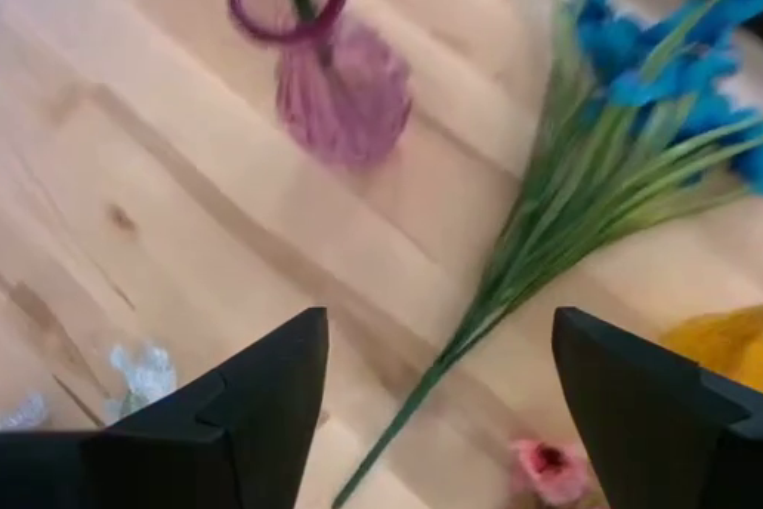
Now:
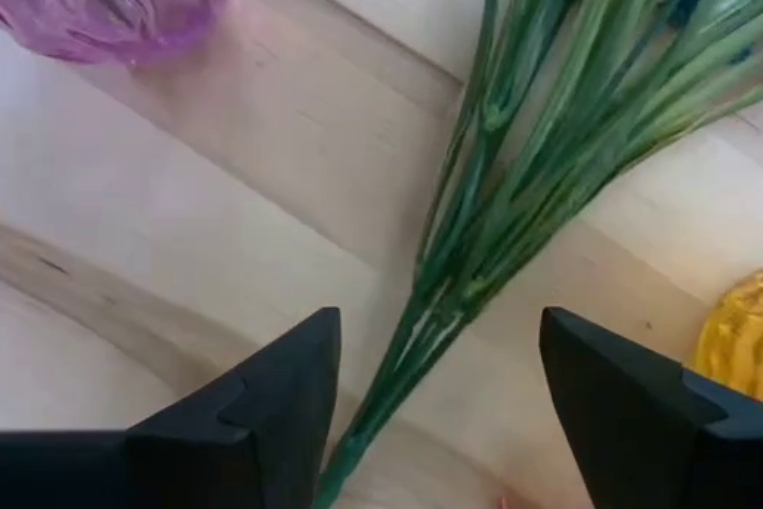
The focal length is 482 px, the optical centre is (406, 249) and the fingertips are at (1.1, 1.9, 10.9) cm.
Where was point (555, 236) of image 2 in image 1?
[562, 273]
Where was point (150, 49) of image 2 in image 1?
[359, 159]
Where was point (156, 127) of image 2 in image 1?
[357, 198]
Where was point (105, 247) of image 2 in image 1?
[324, 257]
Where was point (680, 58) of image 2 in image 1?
[644, 180]
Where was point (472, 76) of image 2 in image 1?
[528, 180]
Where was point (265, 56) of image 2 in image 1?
[416, 164]
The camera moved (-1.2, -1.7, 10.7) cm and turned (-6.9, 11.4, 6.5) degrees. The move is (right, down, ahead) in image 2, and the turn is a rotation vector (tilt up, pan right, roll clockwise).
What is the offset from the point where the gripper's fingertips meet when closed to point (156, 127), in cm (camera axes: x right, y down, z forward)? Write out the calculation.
Match in image 1: (357, 198)
Lens distortion: small
Corrected for the turn = (357, 198) rotated by (6.9, -11.4, -6.5) degrees = (245, 147)
Disparity in x = 245 − 156 = 89 px
Pixels from centre = 245 − 406 = -161 px
Depth = (focal length × move right − pixels from centre × move ahead) / disparity = (482 × (-1.2) − (-161) × 10.7) / 89 = (-578.4 − (-1722.7)) / 89 = 1144.3 / 89 = 12.9 cm
Right of the camera = (x − centre x) × depth / focal length = (156 − 406) × 12.9 / 482 = -6.7 cm
Down from the camera = (y − centre y) × depth / focal length = (127 − 249) × 12.9 / 482 = -3.3 cm
Offset = (right, down, depth) − fingertips = (-6.7, -3.3, 12.9) − (1.1, 1.9, 10.9) = (-7.8, -5.2, 2.0) cm
Between the fingers? no
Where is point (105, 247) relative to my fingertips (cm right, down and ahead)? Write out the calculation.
Match in image 1: (324, 257)
Lens distortion: small
Corrected for the turn = (324, 257) rotated by (6.9, -11.4, -6.5) degrees = (218, 213)
Disparity in x = 218 − 105 = 113 px
Pixels from centre = 218 − 406 = -188 px
Depth = (focal length × move right − pixels from centre × move ahead) / disparity = (482 × (-1.2) − (-188) × 10.7) / 113 = (-578.4 − (-2011.6)) / 113 = 1433.2 / 113 = 12.7 cm
Right of the camera = (x − centre x) × depth / focal length = (105 − 406) × 12.7 / 482 = -7.9 cm
Down from the camera = (y − centre y) × depth / focal length = (247 − 249) × 12.7 / 482 = -0.1 cm
Offset = (right, down, depth) − fingertips = (-7.9, -0.1, 12.7) − (1.1, 1.9, 10.9) = (-9.0, -2.0, 1.8) cm
Between the fingers? no
